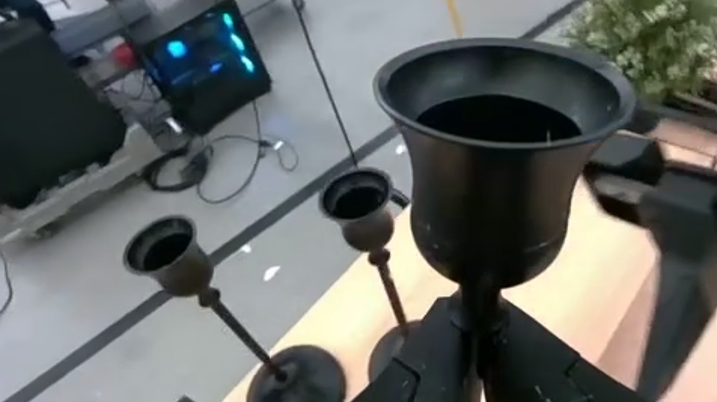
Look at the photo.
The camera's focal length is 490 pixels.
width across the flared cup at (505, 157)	3 cm
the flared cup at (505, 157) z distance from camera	7 cm
